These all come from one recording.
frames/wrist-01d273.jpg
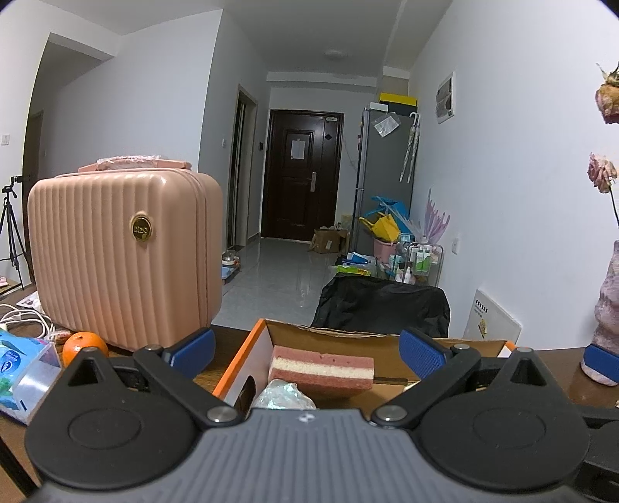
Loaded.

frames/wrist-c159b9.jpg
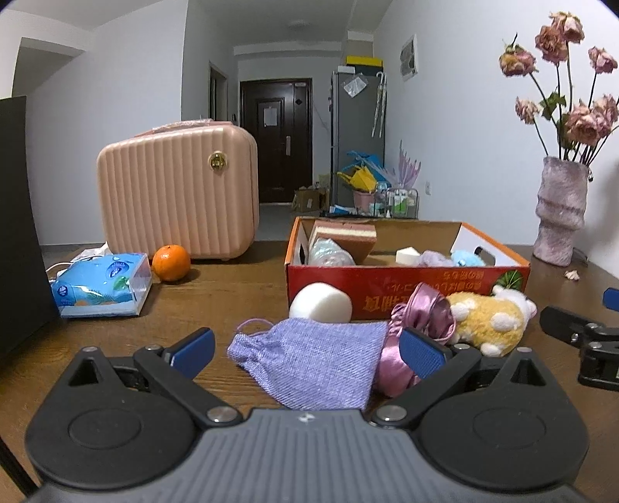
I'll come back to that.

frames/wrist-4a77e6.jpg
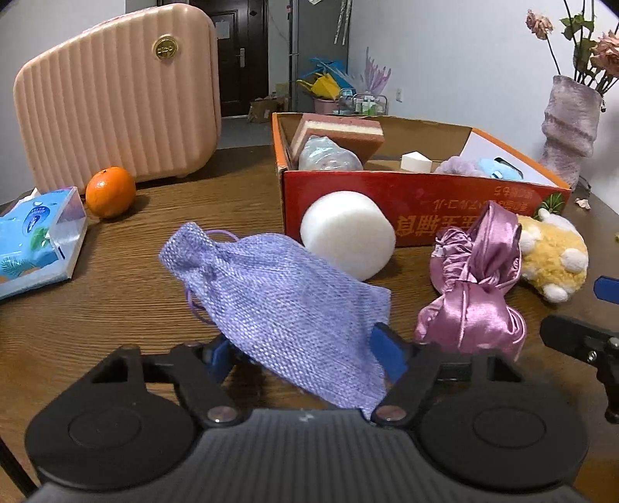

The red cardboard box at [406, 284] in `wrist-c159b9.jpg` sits 315 mm from the camera.
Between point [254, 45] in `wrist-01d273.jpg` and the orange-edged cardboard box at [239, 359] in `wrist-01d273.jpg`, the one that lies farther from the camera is point [254, 45] in `wrist-01d273.jpg`.
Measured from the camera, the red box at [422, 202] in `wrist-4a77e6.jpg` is 210 mm away.
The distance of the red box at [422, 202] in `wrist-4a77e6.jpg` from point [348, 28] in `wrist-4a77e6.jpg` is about 2923 mm.
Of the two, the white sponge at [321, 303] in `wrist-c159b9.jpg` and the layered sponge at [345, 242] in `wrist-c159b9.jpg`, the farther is the layered sponge.
